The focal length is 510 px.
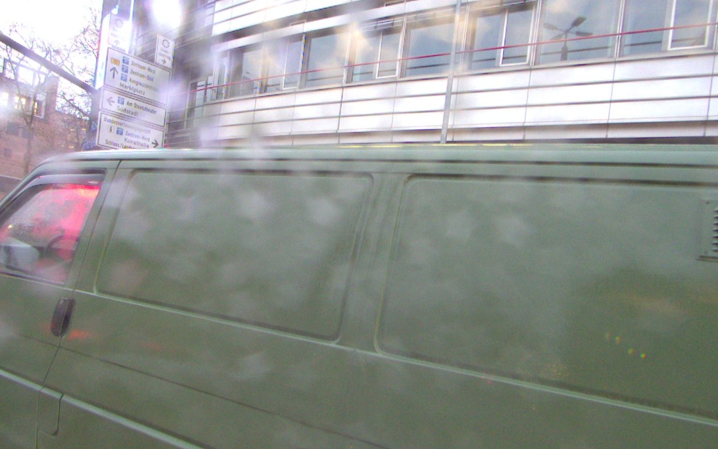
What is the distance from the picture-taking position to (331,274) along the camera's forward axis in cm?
158

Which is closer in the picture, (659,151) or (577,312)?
(577,312)

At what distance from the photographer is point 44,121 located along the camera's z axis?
14133mm

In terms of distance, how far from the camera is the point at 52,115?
558 inches

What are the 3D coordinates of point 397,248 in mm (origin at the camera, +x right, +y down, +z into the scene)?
(100, 64, 1419)

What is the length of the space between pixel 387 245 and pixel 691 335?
699 mm

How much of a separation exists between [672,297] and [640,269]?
8 centimetres

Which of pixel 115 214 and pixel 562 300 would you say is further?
pixel 115 214

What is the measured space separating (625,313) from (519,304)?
23 centimetres

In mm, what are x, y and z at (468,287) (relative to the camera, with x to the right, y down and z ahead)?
(262, 149, 1261)

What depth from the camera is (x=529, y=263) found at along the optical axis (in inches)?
48.8

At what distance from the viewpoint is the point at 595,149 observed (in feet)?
4.81

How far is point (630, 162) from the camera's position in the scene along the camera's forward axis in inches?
53.3

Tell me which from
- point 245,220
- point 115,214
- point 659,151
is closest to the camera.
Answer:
point 659,151

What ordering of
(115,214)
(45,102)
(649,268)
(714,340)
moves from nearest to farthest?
1. (714,340)
2. (649,268)
3. (115,214)
4. (45,102)

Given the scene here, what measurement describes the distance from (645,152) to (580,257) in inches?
11.6

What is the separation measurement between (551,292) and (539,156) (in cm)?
35

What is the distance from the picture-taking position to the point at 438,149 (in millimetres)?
1627

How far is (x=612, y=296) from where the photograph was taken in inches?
46.8

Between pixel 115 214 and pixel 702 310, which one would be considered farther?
pixel 115 214

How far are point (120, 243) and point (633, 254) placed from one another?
5.75 feet

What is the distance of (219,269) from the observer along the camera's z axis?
158cm

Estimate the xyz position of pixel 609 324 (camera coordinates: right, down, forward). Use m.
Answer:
(0.59, 0.23, 1.28)
